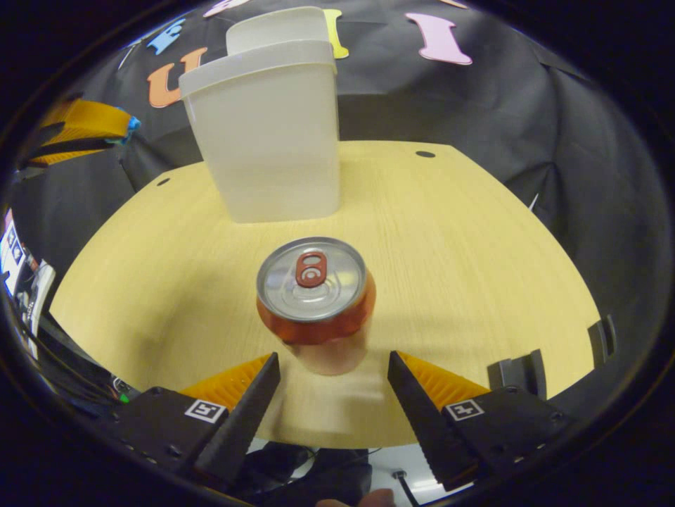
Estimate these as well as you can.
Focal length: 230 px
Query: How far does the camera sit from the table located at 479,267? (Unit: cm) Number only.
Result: 23.4
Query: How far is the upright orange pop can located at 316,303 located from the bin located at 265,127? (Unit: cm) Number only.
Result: 24.0
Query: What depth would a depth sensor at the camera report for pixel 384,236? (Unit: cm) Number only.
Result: 28.7
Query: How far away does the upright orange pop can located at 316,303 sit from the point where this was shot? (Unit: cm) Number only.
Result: 10.1
